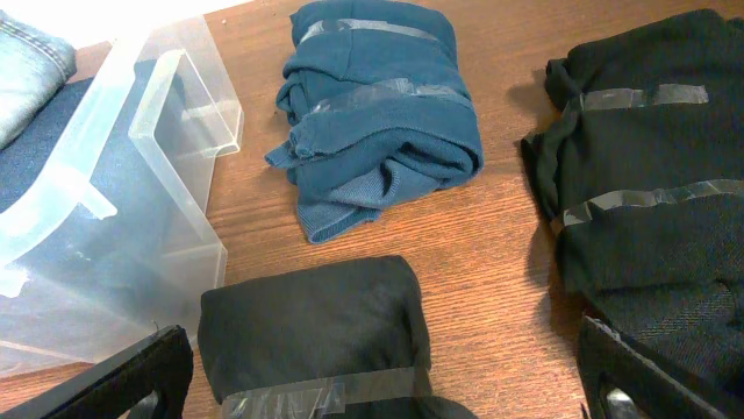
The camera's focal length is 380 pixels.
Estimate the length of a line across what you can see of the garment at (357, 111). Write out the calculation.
Real span ≈ 12.5 cm
Edges: (292, 129), (463, 83)
Apparent span = √((463 - 292)² + (129 - 83)²) = 177 px
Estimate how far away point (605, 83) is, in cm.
24.1
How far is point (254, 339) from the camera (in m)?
0.181
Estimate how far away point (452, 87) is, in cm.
26.1
